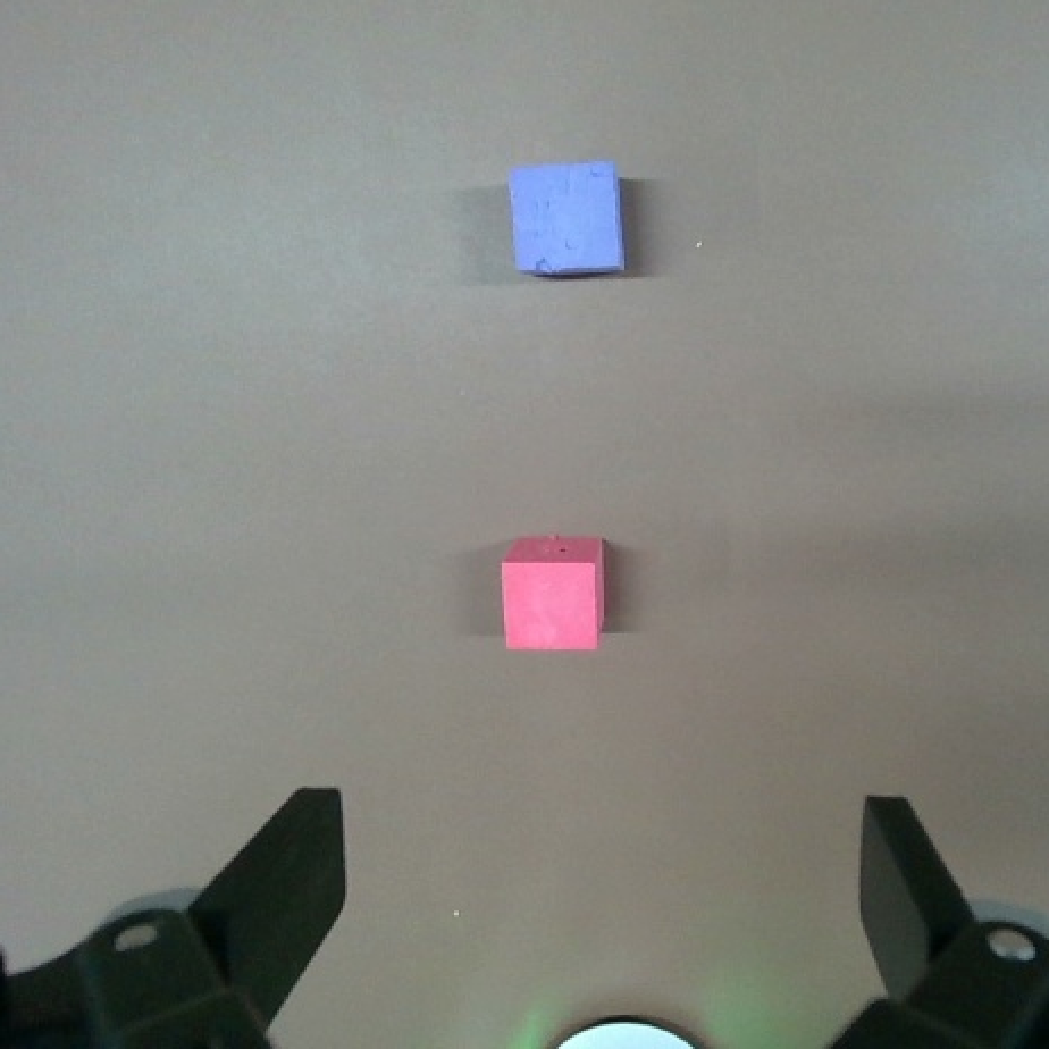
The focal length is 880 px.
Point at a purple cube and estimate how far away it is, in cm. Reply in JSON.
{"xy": [564, 219], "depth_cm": 51.0}
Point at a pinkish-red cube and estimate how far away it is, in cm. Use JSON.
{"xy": [555, 593], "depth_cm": 56.2}
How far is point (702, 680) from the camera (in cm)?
63.6
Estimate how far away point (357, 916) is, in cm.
68.2
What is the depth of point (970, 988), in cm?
9.8
